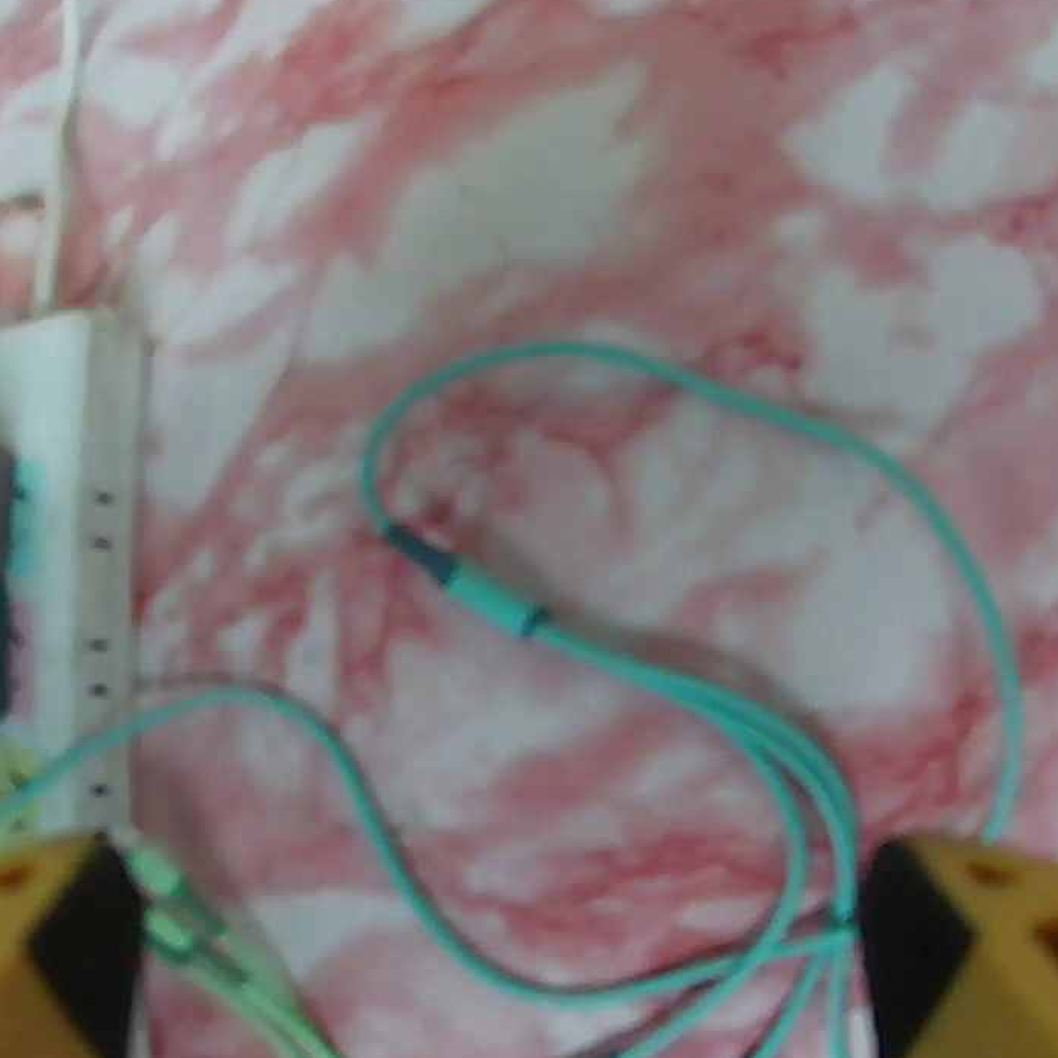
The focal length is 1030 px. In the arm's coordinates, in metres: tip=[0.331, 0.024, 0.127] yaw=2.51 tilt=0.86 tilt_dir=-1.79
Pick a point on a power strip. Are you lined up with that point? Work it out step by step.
Power strip: at (52, 392)
Spot straight below the gripper: (764, 797)
Error right in the image ≈ -0.186 m
Error up in the image ≈ 0.105 m
Image right, in the arm's axes = (cos(yaw), sin(yaw)) = (cos(2.51), sin(2.51)) = (-0.807, 0.590)
Image up, in the arm's axes = (-sin(yaw), cos(yaw)) = (-0.590, -0.807)
Move = error right × image right + error up × image up = -0.186 × (-0.807, 0.590) + 0.105 × (-0.590, -0.807) = (0.088, -0.194) m
Goal = tip + move = (0.331, 0.024) + (0.088, -0.194) = (0.419, -0.170) m
Distance to move = √(0.088² + (-0.194)²) = 0.213 m
Lined up (within 0.02 m)? 0.213 ≥ 0.02, so no
